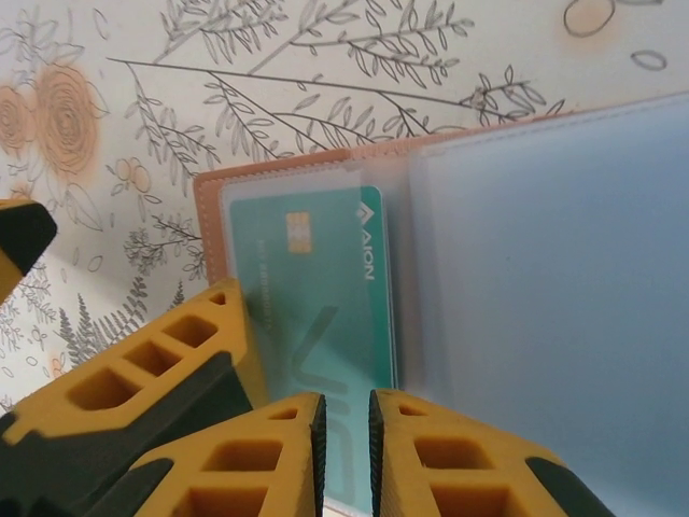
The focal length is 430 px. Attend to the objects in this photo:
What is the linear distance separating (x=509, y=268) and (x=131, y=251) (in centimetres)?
13.9

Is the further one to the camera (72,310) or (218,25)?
(72,310)

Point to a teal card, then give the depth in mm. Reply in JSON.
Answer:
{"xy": [323, 302], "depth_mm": 115}

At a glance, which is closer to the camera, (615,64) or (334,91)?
(615,64)

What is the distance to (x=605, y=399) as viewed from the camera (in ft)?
0.29

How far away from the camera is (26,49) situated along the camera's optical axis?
17.0 centimetres

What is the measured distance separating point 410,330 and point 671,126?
0.07m

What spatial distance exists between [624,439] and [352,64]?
10.6 centimetres

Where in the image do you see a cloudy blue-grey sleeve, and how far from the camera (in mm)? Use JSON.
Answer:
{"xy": [570, 312], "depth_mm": 89}

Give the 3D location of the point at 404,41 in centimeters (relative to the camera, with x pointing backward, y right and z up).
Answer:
(-10.0, 1.4, 5.1)

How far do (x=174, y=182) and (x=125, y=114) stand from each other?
1.29 inches

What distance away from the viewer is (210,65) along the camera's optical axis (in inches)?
5.05

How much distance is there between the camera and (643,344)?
0.08 metres

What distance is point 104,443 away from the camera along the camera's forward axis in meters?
0.07

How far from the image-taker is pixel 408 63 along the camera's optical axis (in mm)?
101

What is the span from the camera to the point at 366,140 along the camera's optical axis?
4.31 inches

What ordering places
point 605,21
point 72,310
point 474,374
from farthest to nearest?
point 72,310
point 474,374
point 605,21

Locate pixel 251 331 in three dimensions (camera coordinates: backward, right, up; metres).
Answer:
(-0.118, -0.026, -0.020)

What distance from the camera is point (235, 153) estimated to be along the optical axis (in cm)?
13.0
